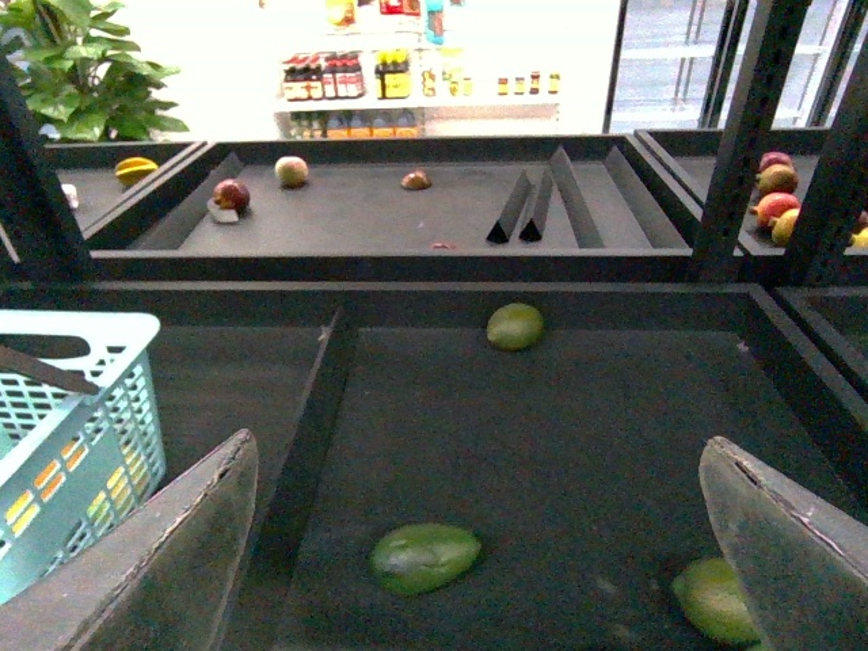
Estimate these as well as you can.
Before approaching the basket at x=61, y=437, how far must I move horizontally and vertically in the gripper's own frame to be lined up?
Left 11.4 inches / down 7.9 inches.
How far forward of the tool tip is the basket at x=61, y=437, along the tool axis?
9.2 inches.
